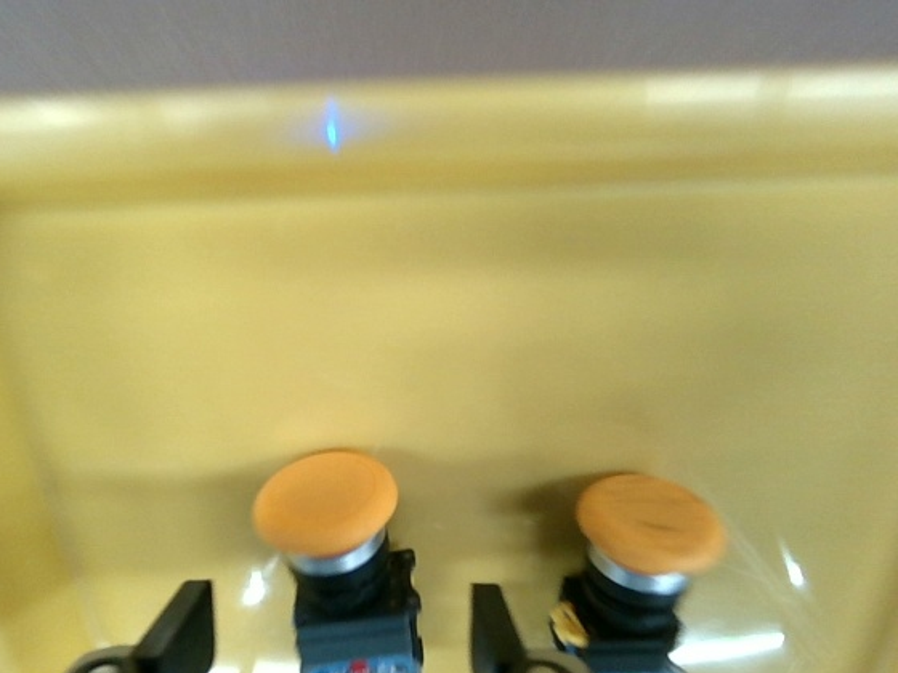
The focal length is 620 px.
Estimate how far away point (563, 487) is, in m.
0.20
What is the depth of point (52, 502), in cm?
18.7
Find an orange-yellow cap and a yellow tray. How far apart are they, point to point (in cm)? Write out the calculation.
Orange-yellow cap: pixel (329, 500), depth: about 16.8 cm
Yellow tray: pixel (515, 289), depth: about 16.6 cm
Gap in the image plane: about 7.6 cm
Depth gap = 16.8 - 16.6 = 0.2 cm
Distance = sqrt(gap in the image plane^2 + depth gap^2) = sqrt(7.6^2 + 0.2^2) = 7.6 cm
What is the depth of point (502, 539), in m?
0.20
